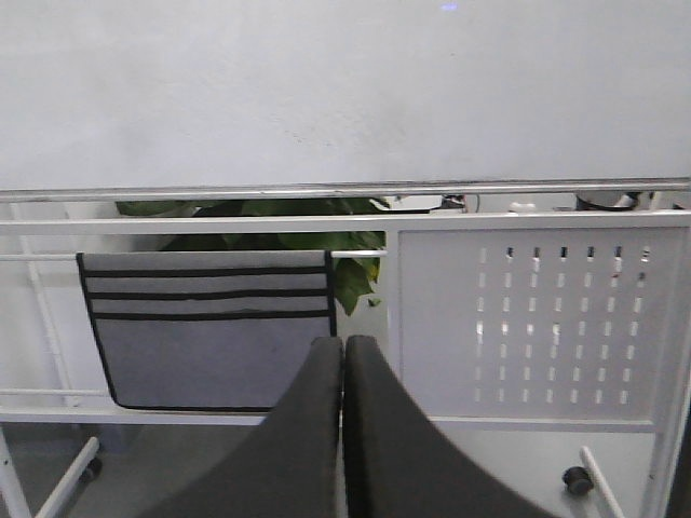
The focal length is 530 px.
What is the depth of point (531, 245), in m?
0.804
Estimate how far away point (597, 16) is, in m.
0.679
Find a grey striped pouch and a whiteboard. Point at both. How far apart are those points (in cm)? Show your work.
Grey striped pouch: at (200, 329), depth: about 88.0 cm
Whiteboard: at (137, 92), depth: about 75.5 cm
Gap across the image: about 36.2 cm
Depth gap = 88.0 - 75.5 = 12.5 cm
Distance = sqrt(gap across the image^2 + depth gap^2) = sqrt(36.2^2 + 12.5^2) = 38.3 cm
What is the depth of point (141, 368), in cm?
89.5
